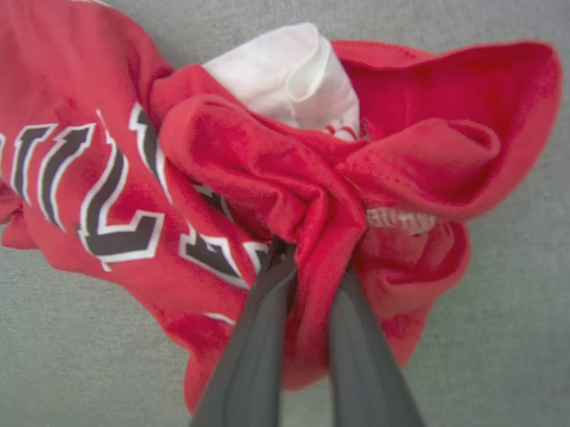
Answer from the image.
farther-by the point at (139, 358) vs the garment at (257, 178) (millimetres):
59
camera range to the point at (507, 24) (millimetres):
111
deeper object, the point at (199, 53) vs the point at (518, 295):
point at (199, 53)
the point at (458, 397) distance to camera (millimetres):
118
